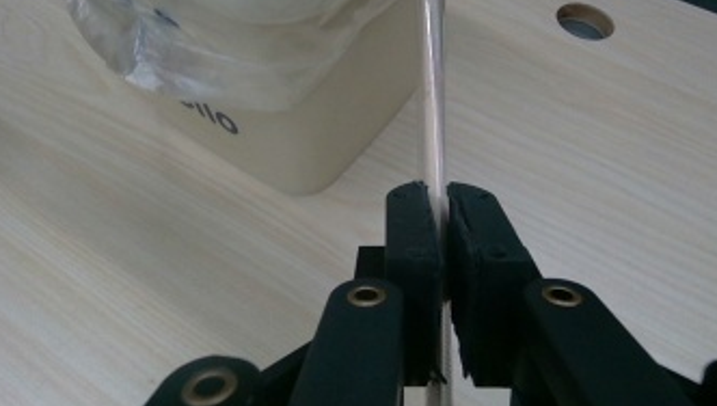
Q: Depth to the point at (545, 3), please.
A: 380 millimeters
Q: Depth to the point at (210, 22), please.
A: 173 millimeters
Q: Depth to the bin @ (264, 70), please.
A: 184 millimeters
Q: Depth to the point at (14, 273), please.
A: 257 millimeters
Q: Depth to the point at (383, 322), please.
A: 66 millimeters
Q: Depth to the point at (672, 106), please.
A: 321 millimeters
